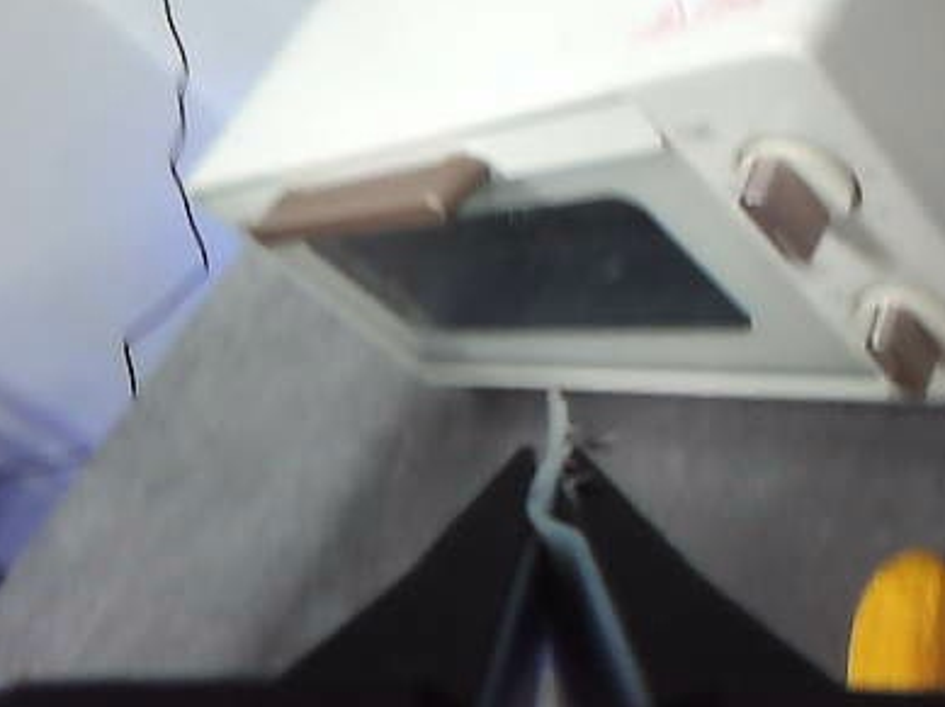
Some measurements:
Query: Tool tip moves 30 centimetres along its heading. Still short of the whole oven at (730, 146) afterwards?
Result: no
